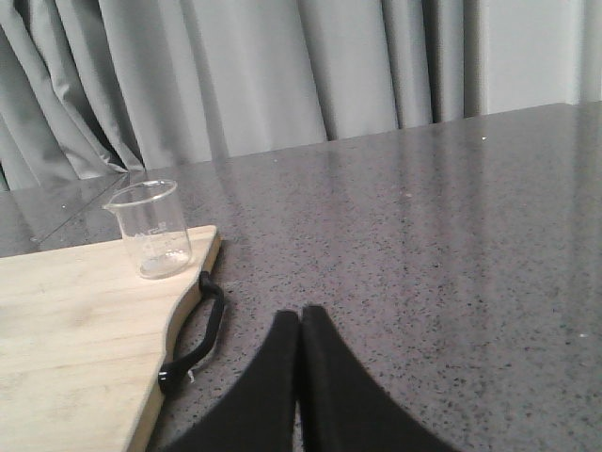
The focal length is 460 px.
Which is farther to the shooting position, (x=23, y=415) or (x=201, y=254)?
(x=201, y=254)

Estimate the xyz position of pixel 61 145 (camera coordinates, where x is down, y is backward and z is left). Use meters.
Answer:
(-0.110, -0.720, 0.377)

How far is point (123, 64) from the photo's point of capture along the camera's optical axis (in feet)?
2.168

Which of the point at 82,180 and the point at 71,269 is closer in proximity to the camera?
the point at 71,269

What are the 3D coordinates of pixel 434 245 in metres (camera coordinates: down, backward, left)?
(0.022, -0.345, -0.097)

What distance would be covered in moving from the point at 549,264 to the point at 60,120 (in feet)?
2.223

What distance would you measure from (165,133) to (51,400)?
542mm

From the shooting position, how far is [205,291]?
32.7 centimetres

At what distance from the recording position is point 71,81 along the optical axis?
0.662 metres

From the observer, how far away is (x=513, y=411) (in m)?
0.196

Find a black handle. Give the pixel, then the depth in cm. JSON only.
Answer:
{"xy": [217, 318], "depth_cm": 28.8}

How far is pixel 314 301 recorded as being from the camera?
0.299 m

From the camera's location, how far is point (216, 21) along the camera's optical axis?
0.665m

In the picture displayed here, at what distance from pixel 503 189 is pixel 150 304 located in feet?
1.035

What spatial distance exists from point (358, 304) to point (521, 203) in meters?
0.187

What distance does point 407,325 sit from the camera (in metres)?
0.262

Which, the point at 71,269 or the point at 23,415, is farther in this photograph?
the point at 71,269

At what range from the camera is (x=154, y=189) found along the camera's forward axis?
35.1 cm
